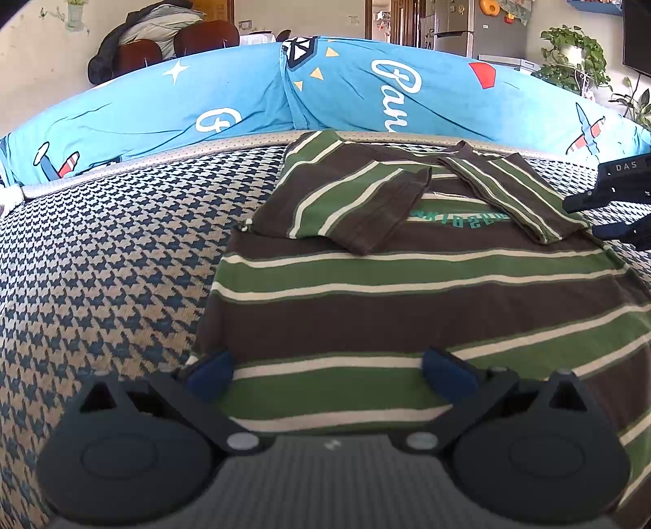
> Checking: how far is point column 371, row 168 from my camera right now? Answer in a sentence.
The camera sees point column 371, row 168 at a depth of 0.312 m.
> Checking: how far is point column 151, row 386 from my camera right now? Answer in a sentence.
The camera sees point column 151, row 386 at a depth of 0.076 m.
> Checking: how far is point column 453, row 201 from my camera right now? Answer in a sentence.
The camera sees point column 453, row 201 at a depth of 0.271 m.
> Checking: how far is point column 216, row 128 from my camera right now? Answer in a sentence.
The camera sees point column 216, row 128 at a depth of 0.414 m.
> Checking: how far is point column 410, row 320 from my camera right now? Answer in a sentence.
The camera sees point column 410, row 320 at a depth of 0.166 m.
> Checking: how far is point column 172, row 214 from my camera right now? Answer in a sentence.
The camera sees point column 172, row 214 at a depth of 0.272 m.
